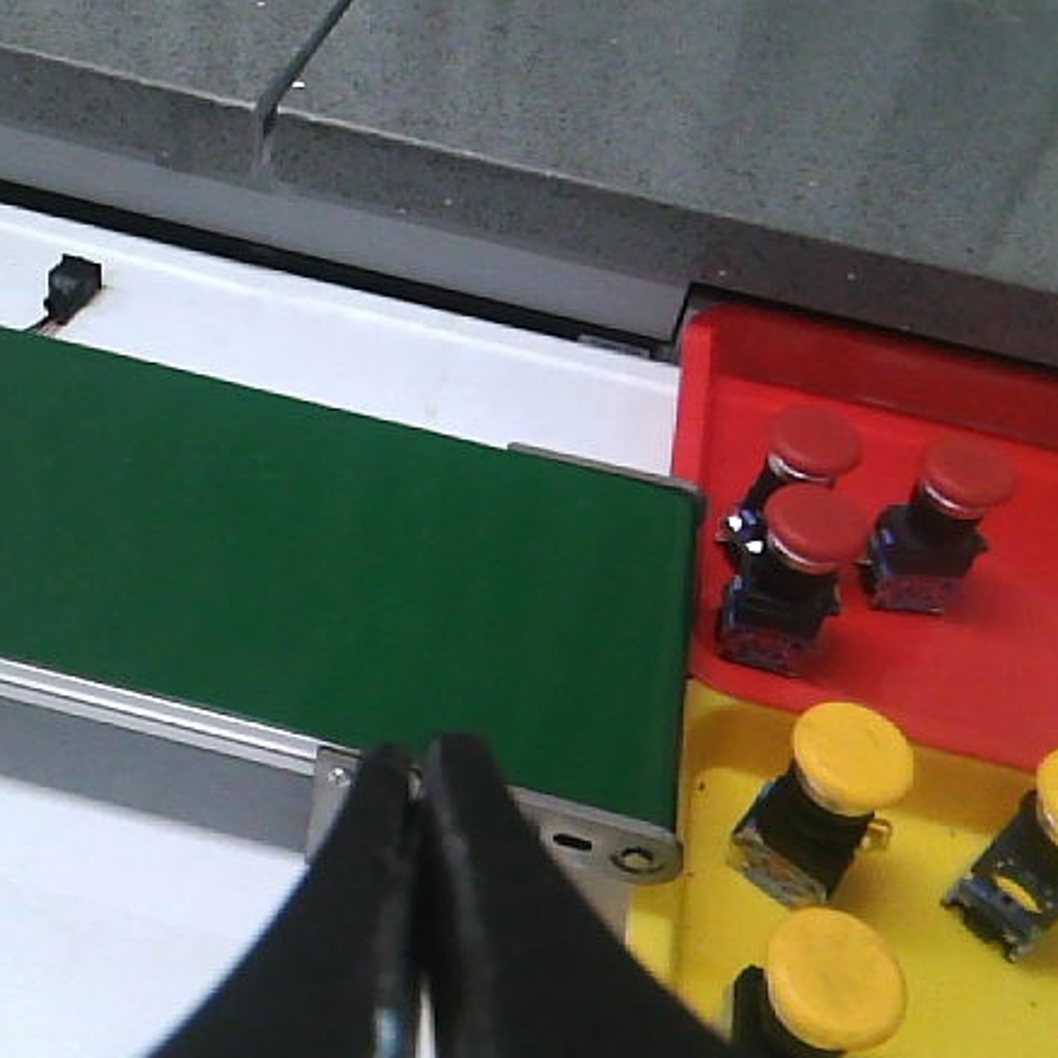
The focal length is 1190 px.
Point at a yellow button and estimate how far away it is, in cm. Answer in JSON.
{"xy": [834, 977], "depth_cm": 31.9}
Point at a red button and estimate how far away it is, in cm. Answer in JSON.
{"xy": [812, 440], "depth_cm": 47.2}
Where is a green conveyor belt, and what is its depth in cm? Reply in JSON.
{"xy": [344, 578], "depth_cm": 40.6}
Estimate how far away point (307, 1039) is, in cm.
6.7
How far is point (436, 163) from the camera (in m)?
0.569
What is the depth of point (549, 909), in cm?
8.2
